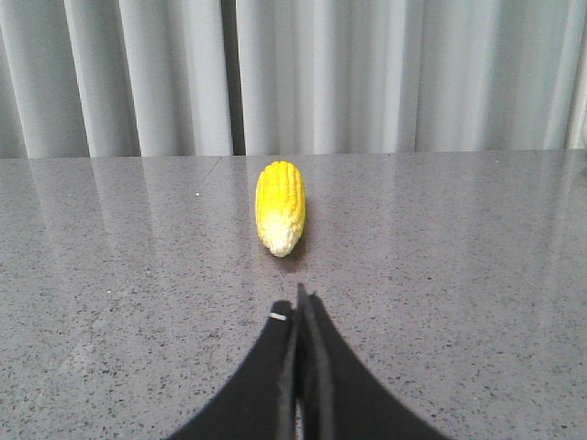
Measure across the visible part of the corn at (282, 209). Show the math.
Real size ≈ 4.6 cm
Opposite edges: (255, 209), (305, 209)
Size in pixels = 305 − 255 = 50 px
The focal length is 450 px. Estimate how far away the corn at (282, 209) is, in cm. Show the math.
Depth = focal length × real size ÷ size in pixels = 450 × 4.6 ÷ 50 = 41.4 cm
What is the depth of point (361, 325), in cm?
29.2
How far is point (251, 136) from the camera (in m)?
0.742
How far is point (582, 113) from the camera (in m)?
0.704
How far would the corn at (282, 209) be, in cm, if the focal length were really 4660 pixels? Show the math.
Depth = focal length × real size ÷ size in pixels = 4660 × 4.6 ÷ 50 = 428.7 cm
